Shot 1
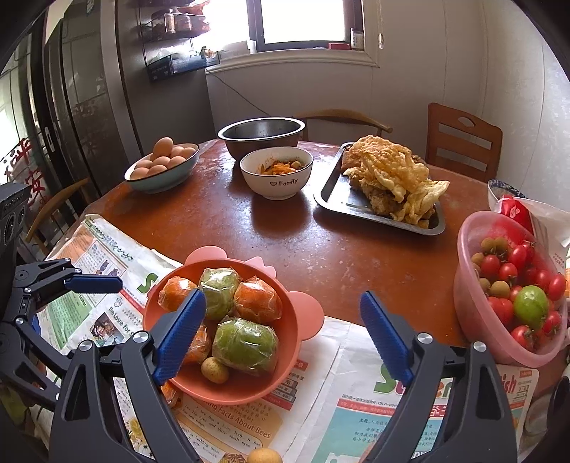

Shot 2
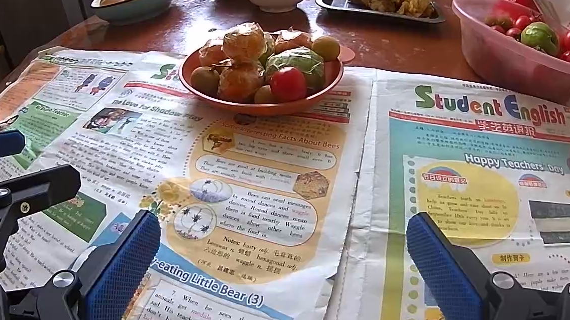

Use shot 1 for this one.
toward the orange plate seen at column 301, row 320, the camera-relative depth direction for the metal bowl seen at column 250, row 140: closer
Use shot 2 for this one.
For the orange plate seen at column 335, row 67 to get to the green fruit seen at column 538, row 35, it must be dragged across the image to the right.
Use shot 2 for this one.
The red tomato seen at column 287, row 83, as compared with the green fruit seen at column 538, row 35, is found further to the left in the image.
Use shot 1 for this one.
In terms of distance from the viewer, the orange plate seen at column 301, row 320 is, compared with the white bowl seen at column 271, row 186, closer.
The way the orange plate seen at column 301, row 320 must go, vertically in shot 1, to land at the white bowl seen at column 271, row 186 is up.
